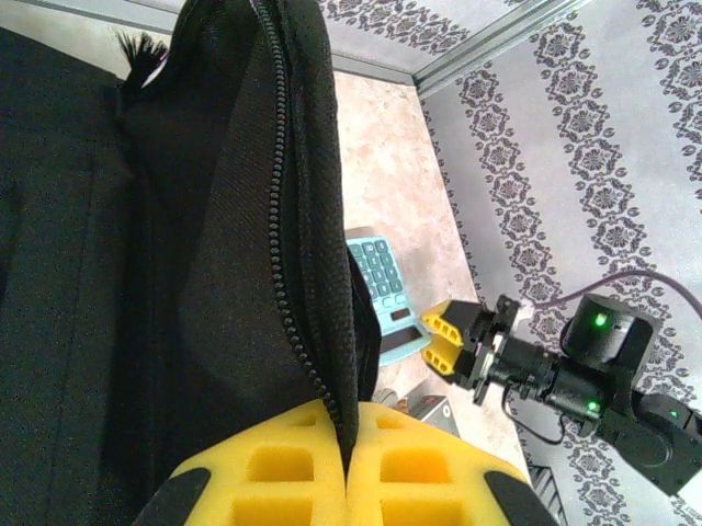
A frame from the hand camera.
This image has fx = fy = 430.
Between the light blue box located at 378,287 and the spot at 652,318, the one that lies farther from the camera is the light blue box located at 378,287.
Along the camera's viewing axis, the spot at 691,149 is 555 millimetres out.
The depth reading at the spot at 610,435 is 381 millimetres.
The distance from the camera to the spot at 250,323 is 110 millimetres.
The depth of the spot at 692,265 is 575 millimetres.
